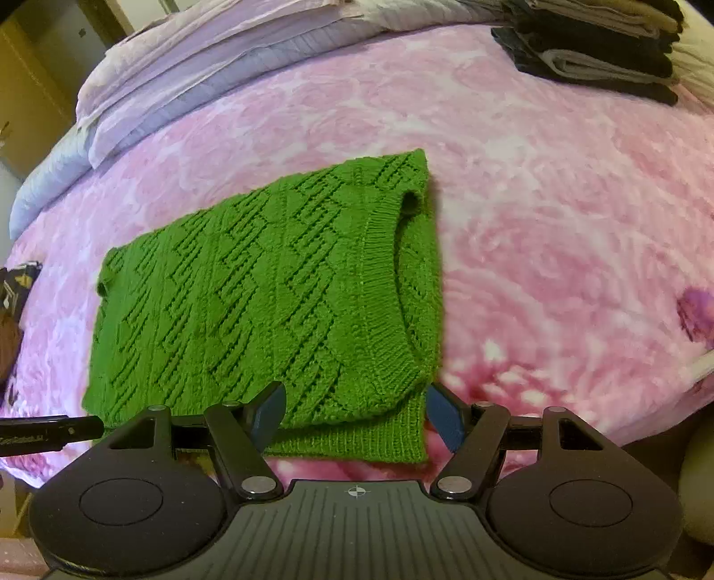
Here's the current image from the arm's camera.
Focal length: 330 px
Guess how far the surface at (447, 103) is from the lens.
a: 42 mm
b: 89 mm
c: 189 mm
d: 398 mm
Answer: d
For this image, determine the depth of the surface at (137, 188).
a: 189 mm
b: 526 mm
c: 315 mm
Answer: b
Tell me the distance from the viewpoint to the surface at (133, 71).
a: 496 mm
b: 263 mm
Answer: a
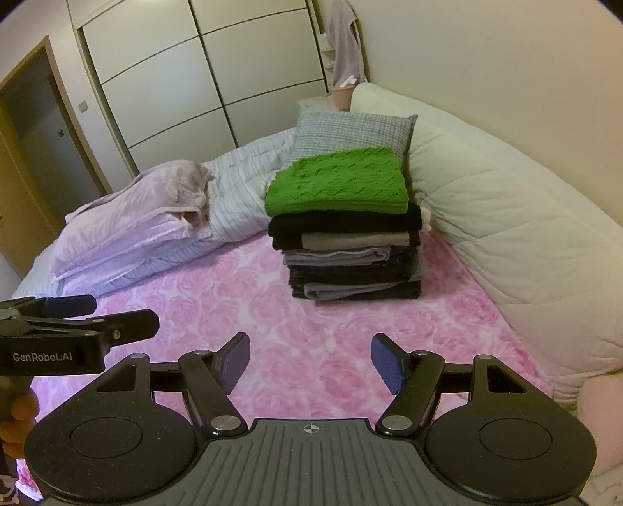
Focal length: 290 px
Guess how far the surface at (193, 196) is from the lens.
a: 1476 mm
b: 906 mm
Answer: b
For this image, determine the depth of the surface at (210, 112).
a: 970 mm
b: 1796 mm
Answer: b
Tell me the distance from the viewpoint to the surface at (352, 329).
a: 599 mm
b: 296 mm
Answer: a
